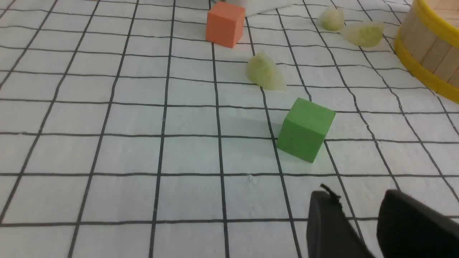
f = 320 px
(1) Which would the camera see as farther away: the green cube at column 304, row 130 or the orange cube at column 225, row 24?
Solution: the orange cube
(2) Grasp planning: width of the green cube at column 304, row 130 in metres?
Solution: approximately 0.034 meters
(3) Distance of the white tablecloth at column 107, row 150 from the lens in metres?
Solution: approximately 0.254 meters
